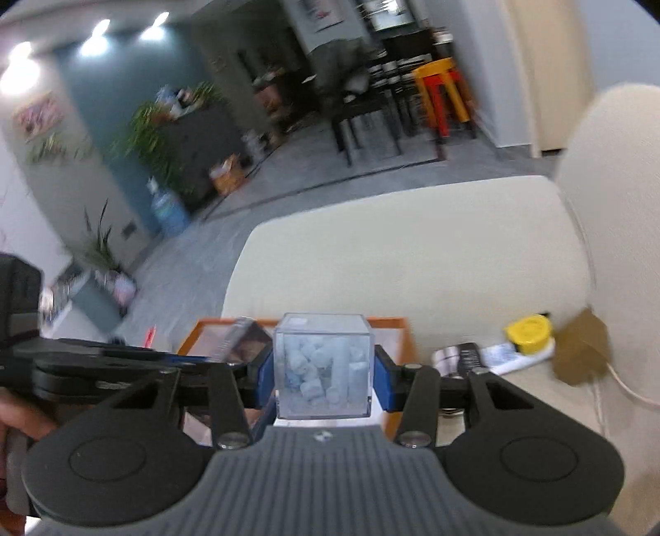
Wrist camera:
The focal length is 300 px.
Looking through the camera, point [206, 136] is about 2.87 meters away.
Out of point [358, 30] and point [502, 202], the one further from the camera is point [358, 30].
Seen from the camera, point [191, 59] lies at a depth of 2.94 meters.
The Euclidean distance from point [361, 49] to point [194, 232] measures 1.90 meters.
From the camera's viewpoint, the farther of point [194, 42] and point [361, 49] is point [194, 42].
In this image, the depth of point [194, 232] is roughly 2.41 meters.
